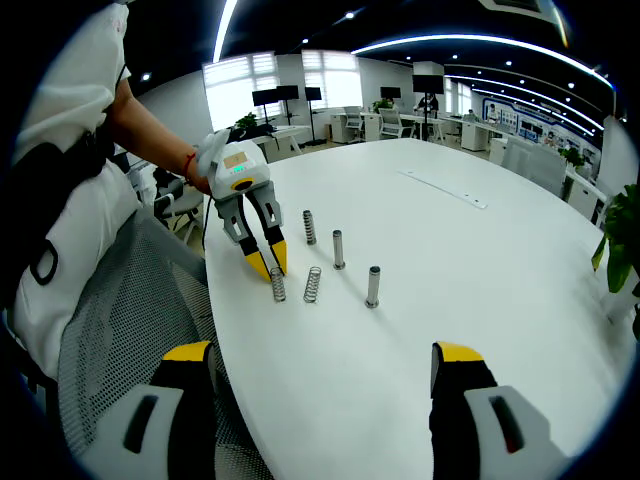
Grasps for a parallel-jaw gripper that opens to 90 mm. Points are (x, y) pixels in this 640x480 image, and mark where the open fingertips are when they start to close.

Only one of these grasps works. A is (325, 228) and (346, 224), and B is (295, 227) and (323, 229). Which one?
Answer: B

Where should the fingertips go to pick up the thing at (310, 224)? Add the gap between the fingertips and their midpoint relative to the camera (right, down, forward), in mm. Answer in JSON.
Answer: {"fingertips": [[299, 225], [319, 231]], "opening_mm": 43, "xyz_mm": [-24, -33, 344]}

